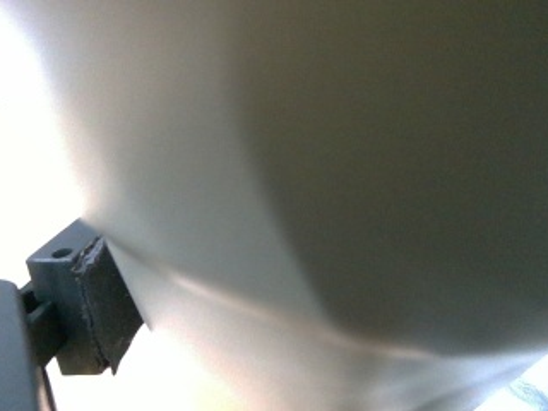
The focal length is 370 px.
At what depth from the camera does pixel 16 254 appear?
16.6 cm

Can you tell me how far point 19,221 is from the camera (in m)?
0.181

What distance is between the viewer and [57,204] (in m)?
0.191

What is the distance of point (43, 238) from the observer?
174mm

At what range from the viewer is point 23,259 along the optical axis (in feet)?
0.539

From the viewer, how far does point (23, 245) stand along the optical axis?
17.0 cm
